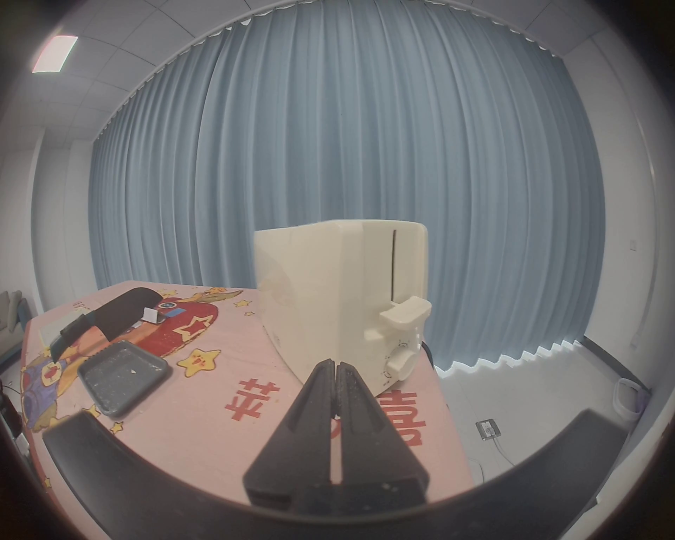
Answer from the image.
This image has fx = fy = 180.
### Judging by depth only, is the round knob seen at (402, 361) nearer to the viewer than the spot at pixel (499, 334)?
yes

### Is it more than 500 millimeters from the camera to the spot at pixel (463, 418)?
yes

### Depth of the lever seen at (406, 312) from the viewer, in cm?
12.9 centimeters

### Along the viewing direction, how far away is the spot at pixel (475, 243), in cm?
81.5 centimeters

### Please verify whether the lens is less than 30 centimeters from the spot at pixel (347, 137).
no

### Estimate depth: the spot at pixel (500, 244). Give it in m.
0.798 meters

